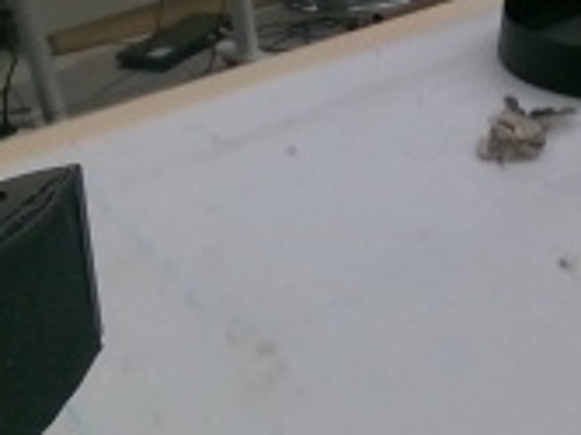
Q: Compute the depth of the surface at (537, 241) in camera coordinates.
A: 29.0 centimeters
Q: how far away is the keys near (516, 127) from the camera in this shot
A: 36.4 centimeters
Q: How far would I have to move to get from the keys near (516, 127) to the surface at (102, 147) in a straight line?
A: 21.5 centimeters
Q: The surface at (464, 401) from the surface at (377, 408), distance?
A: 2.6 centimeters
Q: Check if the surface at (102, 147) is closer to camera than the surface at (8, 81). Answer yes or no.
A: Yes
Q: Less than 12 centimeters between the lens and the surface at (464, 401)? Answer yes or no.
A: No
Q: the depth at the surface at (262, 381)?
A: 25.0 centimeters
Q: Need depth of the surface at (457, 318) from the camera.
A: 26.2 centimeters
